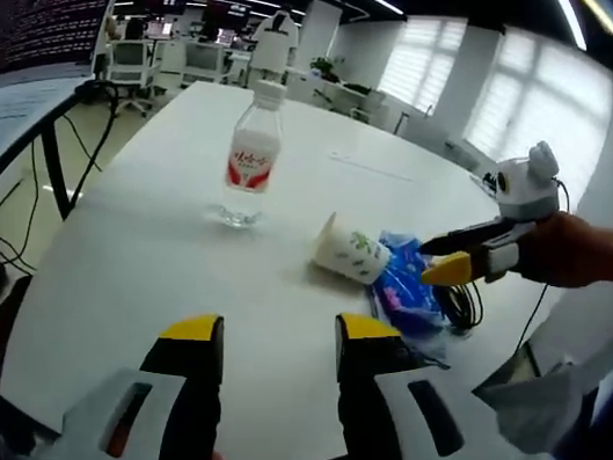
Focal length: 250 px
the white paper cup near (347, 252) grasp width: 51 millimetres
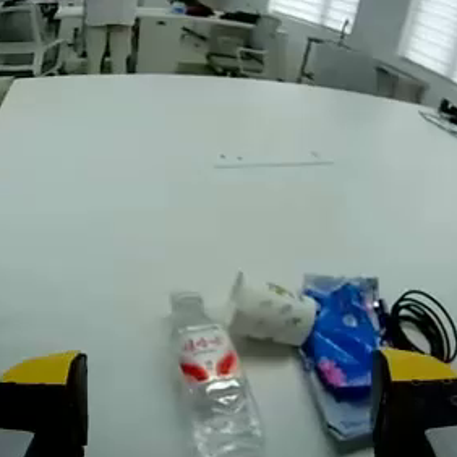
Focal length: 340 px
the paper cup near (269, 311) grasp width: 56 millimetres
